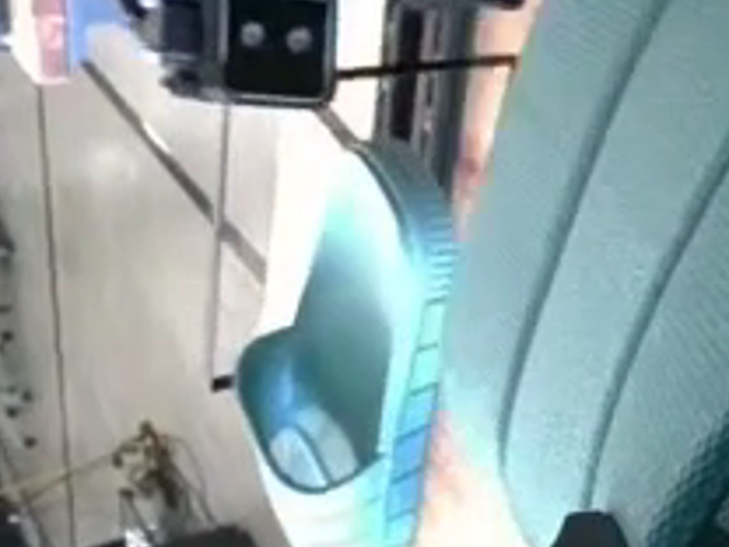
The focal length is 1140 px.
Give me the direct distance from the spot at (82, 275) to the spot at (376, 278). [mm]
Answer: 4779
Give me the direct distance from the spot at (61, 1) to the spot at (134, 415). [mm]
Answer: 3362
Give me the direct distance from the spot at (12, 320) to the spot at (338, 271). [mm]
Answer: 5831
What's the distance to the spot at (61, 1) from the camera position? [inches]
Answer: 65.2
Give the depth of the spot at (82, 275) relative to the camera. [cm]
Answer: 512.5
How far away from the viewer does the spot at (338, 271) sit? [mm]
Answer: 524
